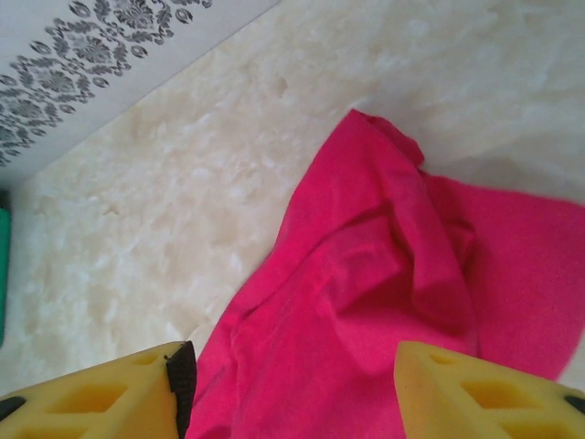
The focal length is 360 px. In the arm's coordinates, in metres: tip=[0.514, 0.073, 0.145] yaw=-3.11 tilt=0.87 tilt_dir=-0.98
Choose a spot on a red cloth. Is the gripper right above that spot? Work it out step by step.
Red cloth: at (390, 253)
Where the gripper would land: (393, 340)
Gap right in the image ≈ -0.002 m
Gap up in the image ≈ 0.042 m
Image right, in the arm's axes = (cos(yaw), sin(yaw)) = (cos(-3.11), sin(-3.11)) = (-1.000, -0.032)
Image up, in the arm's axes = (-sin(yaw), cos(yaw)) = (0.032, -1.000)
Move = gap right · image right + gap up · image up = -0.002 · (-1.000, -0.032) + 0.042 · (0.032, -1.000) = (0.003, -0.042) m
Goal = tip + move = (0.514, 0.073) + (0.003, -0.042) = (0.517, 0.031) m
Length of the move = √(0.003² + (-0.042)²) = 0.042 m
Lined up (within 0.02 m)? 0.042 ≥ 0.02, so no
